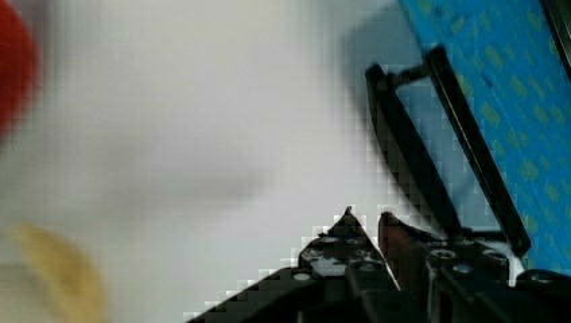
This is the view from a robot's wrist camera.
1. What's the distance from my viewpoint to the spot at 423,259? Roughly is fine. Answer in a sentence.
The distance from the camera to the spot at 423,259 is 130 mm.
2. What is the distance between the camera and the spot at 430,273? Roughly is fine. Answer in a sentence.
The camera is separated from the spot at 430,273 by 125 mm.
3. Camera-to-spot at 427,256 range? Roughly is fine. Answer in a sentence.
The distance from the camera to the spot at 427,256 is 128 mm.
